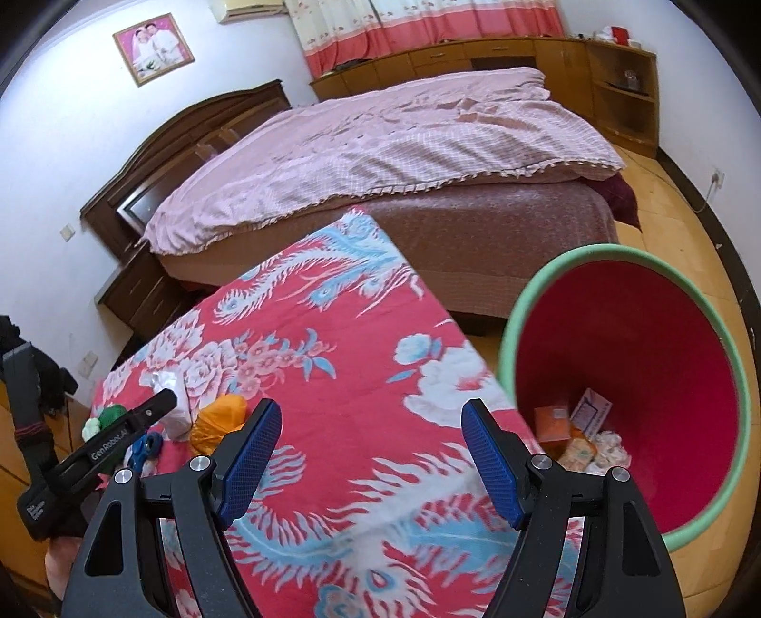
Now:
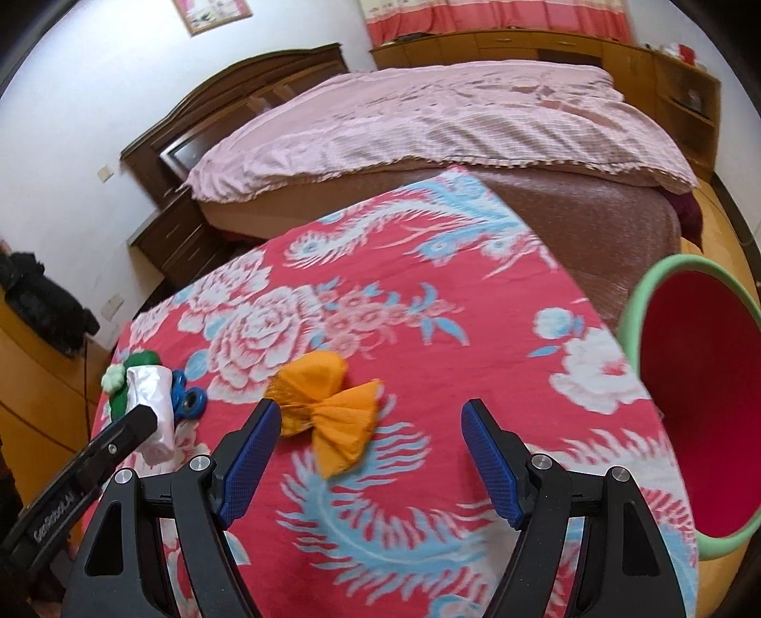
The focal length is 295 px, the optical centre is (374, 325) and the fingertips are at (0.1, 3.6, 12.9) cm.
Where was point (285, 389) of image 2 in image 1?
[203, 425]
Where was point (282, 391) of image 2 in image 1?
[201, 428]
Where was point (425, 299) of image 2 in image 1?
[308, 342]
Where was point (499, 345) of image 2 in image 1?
[362, 375]
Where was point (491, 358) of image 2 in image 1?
[354, 387]
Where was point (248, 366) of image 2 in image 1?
[188, 411]
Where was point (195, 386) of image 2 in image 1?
[153, 431]
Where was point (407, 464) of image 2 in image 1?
[290, 478]
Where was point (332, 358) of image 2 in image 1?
[234, 399]
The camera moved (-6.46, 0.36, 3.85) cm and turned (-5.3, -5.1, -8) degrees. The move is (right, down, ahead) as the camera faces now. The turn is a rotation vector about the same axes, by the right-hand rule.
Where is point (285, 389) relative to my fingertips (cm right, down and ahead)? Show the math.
In image 1: (203, 425)
Lens distortion: too large to triangulate
Depth ≈ 15.2 cm
Right of the camera ≈ -4.8 cm
Down from the camera ≈ 3.4 cm
Offset = (right, down, depth) − fingertips = (-4.8, 3.4, 15.2) − (0.1, 3.6, 12.9) = (-4.9, -0.2, 2.3) cm
Between the fingers? no
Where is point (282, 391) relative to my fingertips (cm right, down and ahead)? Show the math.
In image 1: (201, 428)
Lens distortion: too large to triangulate
Depth ≈ 15.2 cm
Right of the camera ≈ -5.0 cm
Down from the camera ≈ 3.6 cm
Offset = (right, down, depth) − fingertips = (-5.0, 3.6, 15.2) − (0.1, 3.6, 12.9) = (-5.1, 0.0, 2.3) cm
Between the fingers? no
